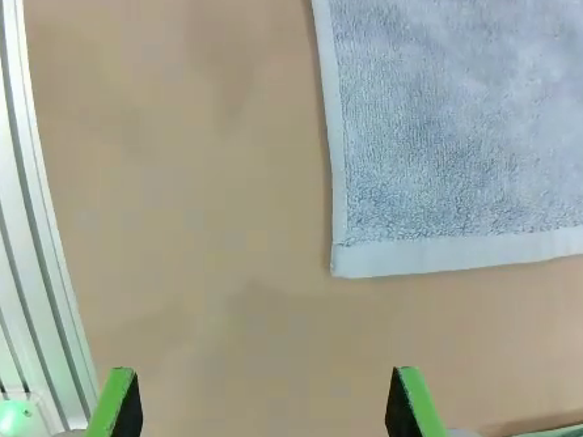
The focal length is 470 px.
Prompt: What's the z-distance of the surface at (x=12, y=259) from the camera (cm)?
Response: 36.1 centimetres.

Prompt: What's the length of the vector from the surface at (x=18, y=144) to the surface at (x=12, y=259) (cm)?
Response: 10.2 centimetres.

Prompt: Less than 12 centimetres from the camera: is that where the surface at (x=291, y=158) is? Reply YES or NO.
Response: NO.

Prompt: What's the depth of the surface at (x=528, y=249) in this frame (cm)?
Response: 25.5 centimetres.

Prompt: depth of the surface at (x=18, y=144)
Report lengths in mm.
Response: 336 millimetres.

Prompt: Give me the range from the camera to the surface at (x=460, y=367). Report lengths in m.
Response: 0.273 metres.

